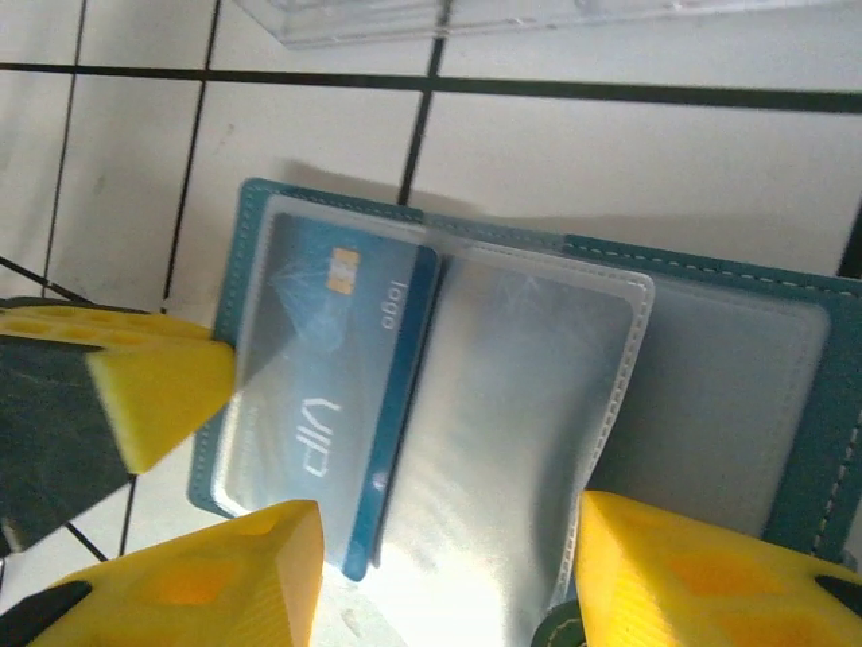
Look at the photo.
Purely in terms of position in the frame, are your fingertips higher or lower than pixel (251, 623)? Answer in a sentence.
The fingertips are higher in the frame.

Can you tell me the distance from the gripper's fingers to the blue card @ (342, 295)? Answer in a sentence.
The gap is 6.4 cm.

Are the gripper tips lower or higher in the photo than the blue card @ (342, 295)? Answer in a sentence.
The gripper tips are lower in the photo.

